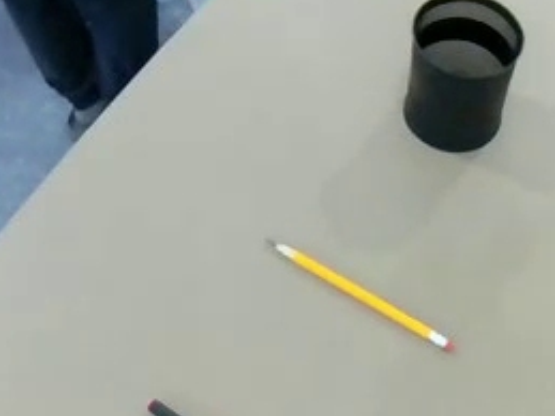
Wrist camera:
distance from camera to the surface at column 5, row 344? Round it.
57 centimetres.
How far into the scene is the surface at column 187, row 228, counting from the camera? Round it.
Its depth is about 61 centimetres.
Which has the larger depth value, the surface at column 423, row 393 or the surface at column 78, row 58?
I think the surface at column 78, row 58.
